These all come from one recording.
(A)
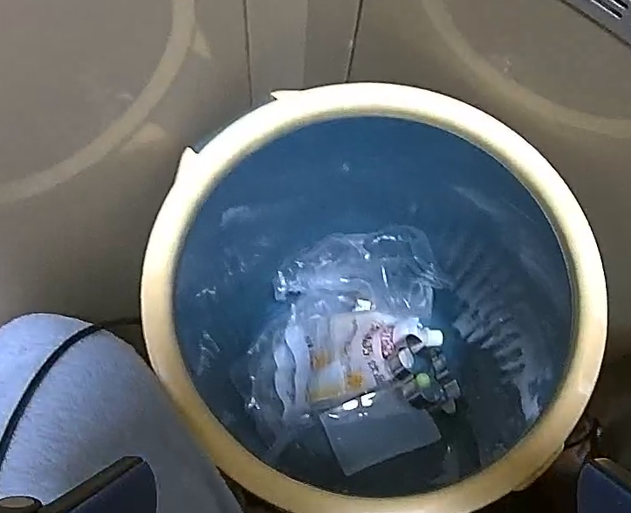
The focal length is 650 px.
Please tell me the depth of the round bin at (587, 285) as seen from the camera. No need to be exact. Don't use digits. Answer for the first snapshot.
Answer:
forty centimetres
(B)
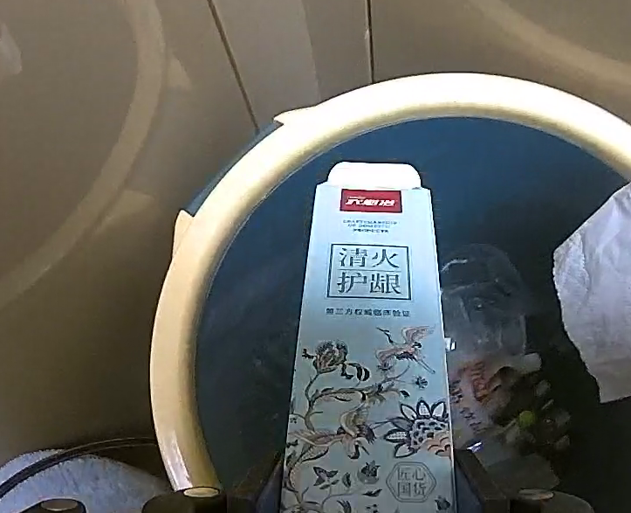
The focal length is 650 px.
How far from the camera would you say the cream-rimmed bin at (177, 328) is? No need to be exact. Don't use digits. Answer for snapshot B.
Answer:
thirty centimetres
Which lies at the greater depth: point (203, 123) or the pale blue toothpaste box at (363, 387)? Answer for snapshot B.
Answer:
point (203, 123)
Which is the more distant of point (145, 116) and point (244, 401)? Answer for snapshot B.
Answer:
point (244, 401)
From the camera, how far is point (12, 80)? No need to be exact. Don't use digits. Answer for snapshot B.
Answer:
twenty centimetres
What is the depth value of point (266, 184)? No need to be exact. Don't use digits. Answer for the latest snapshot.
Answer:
thirty-two centimetres
